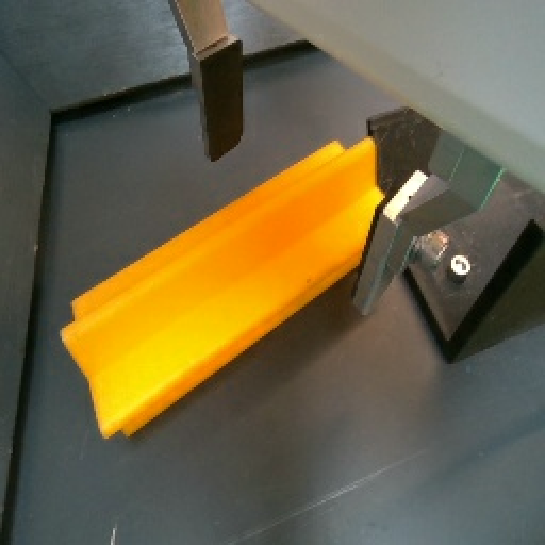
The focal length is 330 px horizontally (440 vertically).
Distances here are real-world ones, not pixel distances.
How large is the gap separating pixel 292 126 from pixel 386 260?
163 millimetres

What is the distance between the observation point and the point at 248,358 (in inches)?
6.78

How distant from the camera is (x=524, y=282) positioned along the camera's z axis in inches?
4.85

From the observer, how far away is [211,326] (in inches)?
5.61

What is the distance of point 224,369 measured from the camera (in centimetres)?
17.0

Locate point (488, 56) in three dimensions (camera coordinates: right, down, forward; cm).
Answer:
(3.4, -2.5, 5.0)

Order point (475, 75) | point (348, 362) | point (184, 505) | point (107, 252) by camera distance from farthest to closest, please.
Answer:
point (107, 252) → point (348, 362) → point (184, 505) → point (475, 75)

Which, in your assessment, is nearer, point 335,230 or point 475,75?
point 475,75

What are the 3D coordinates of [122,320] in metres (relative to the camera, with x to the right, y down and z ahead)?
(-0.057, 0.014, 0.131)

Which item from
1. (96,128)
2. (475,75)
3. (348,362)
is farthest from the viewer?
(96,128)

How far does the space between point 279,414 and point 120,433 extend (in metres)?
0.077

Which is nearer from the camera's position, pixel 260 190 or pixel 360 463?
pixel 360 463

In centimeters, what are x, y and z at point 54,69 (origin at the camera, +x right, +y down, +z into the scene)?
(-16.4, -11.9, 25.5)

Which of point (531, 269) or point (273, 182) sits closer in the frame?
point (531, 269)

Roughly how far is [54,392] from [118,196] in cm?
10.3

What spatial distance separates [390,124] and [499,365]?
0.113 m

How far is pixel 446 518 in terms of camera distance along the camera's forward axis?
13.7 cm

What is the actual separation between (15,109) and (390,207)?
10.30 inches

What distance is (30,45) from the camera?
25.0 cm

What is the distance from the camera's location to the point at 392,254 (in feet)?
0.355

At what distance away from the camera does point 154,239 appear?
209 millimetres

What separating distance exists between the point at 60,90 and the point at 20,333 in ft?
0.522

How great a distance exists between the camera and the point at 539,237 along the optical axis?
0.348 ft
